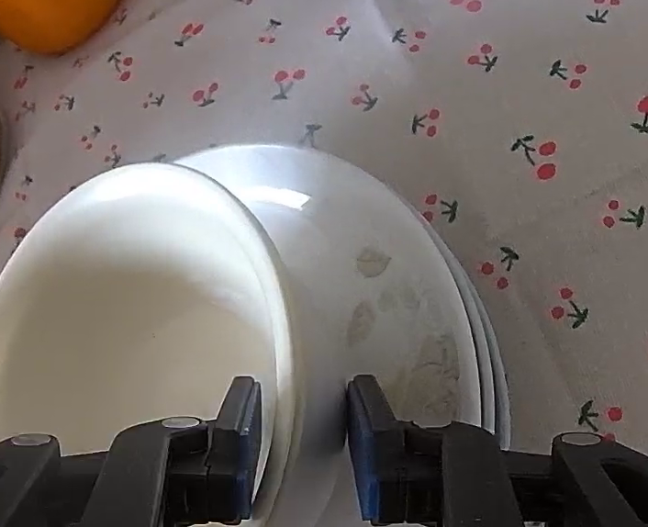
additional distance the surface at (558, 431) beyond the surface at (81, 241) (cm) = 2.5
